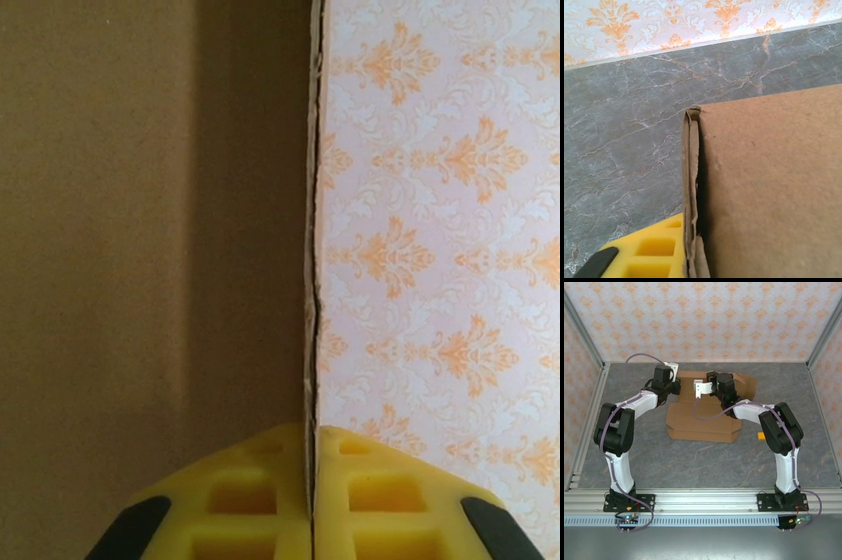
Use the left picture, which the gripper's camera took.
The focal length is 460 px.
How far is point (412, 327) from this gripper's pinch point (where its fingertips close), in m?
0.260

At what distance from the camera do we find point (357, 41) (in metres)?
0.338

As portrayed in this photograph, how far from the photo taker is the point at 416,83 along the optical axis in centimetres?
32.7

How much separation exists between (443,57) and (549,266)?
16.9 centimetres

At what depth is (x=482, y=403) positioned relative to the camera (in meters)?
0.324

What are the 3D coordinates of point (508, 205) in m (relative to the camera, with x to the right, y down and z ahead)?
(0.162, -0.054, 0.312)

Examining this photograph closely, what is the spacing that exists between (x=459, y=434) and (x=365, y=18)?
1.046 feet

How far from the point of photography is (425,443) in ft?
1.106

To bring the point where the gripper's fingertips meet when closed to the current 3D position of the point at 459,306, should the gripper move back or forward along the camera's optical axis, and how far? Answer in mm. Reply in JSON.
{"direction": "forward", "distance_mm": 232}

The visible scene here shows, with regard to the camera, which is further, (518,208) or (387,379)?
(387,379)

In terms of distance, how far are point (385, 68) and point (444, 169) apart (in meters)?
0.089

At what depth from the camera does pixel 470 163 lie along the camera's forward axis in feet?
1.045

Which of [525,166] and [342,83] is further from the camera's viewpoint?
[342,83]

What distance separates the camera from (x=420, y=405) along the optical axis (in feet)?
1.106

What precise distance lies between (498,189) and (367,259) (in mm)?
107

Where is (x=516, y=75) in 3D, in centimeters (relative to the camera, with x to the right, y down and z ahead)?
(16.7, -14.5, 30.7)

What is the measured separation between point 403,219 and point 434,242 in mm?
29

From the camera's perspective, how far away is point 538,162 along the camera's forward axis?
30.5 cm

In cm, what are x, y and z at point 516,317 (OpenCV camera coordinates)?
(16.9, 2.6, 31.4)

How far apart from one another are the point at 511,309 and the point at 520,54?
0.592 feet

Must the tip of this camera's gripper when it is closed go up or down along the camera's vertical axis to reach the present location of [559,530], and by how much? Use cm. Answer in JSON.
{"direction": "down", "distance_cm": 14.5}

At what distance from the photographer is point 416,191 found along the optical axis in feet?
1.085

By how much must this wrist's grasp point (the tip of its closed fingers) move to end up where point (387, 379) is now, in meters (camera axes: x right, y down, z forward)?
(0.075, 0.042, 0.250)

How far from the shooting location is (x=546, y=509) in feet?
1.029
